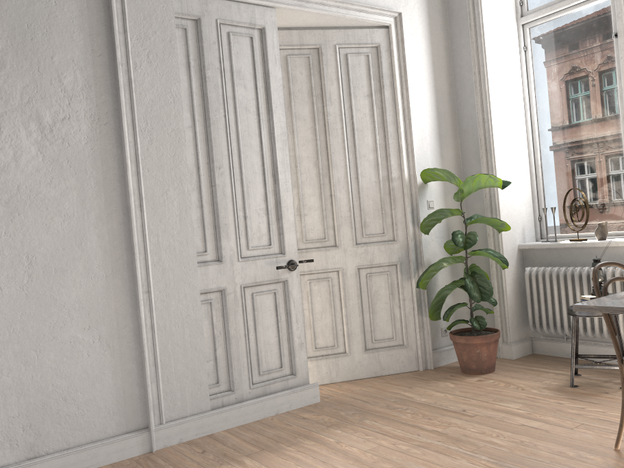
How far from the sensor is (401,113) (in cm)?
494

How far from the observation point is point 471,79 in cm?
518

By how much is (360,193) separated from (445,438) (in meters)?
2.13

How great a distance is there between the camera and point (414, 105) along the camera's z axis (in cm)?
504

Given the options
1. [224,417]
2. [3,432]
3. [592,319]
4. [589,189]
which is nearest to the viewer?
[3,432]

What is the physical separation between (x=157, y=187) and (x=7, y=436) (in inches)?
62.5

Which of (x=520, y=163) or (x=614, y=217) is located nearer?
(x=614, y=217)

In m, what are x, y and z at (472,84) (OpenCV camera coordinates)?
(1.37, -1.28, 5.17)

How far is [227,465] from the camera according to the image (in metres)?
3.27

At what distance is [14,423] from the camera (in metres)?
3.21

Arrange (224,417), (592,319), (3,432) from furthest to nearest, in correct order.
(592,319) > (224,417) > (3,432)

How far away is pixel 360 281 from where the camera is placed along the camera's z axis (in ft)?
16.0

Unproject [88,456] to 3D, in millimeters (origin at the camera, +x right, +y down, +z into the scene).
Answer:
(-1246, 1243, 3393)

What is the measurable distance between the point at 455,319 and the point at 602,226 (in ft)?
4.56

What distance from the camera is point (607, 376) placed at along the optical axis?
14.0 ft

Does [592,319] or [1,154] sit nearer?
[1,154]

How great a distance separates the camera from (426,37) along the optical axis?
16.9ft

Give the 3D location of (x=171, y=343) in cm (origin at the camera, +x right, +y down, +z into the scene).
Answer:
(-86, 67, 373)

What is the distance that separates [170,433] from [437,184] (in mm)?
2923

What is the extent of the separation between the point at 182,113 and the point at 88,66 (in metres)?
0.61

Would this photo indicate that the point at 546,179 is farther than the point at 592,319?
Yes

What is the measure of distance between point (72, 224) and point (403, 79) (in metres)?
2.85

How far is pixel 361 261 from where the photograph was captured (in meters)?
4.85
